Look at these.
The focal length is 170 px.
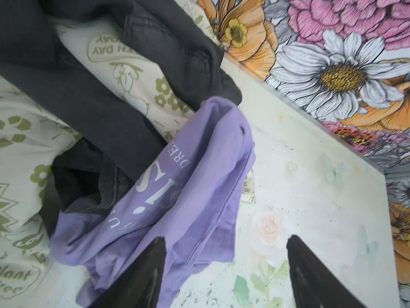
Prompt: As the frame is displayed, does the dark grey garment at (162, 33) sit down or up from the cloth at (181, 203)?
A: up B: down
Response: A

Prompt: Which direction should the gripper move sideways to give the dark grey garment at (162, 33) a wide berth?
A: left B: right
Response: B

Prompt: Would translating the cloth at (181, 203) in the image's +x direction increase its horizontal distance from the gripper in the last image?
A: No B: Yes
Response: A

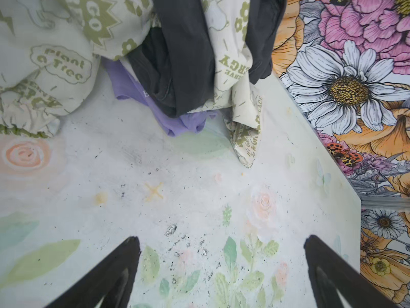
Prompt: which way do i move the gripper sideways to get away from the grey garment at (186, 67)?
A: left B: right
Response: B

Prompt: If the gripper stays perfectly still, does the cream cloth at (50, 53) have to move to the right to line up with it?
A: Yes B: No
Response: A

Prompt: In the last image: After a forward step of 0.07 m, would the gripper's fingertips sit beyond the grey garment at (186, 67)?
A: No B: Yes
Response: A

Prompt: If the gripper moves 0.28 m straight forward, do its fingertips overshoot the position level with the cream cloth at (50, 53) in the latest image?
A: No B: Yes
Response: B

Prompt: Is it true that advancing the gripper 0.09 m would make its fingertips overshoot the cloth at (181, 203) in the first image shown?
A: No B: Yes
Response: B

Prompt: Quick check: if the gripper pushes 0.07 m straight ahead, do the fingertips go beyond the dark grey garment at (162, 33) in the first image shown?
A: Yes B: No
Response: B

